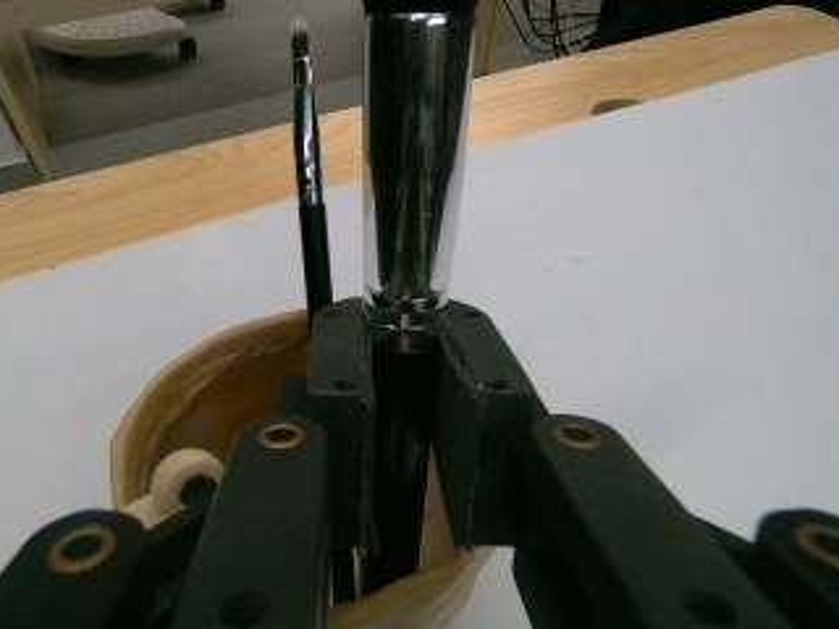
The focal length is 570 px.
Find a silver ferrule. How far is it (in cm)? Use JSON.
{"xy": [418, 43], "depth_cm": 7.6}
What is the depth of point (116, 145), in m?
1.375
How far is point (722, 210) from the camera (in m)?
0.268
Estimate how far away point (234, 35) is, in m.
1.745
